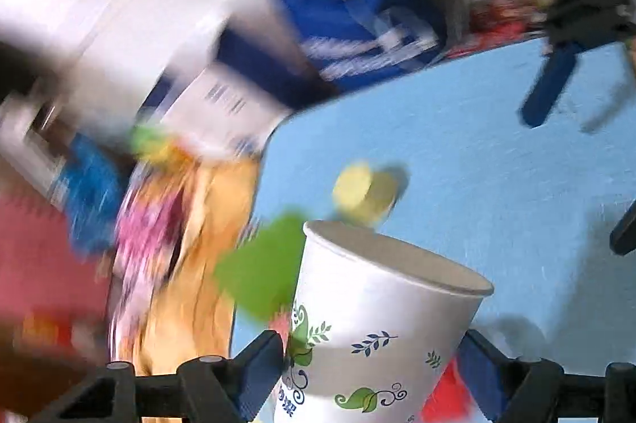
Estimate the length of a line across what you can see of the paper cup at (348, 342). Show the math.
True size: about 5.3 cm
Edges: (290, 333), (451, 359)
Size in the image = sqrt((451 - 290)^2 + (359 - 333)^2) = 163 px
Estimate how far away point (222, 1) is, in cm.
71.8
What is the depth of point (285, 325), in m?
0.321
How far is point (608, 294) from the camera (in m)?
0.224
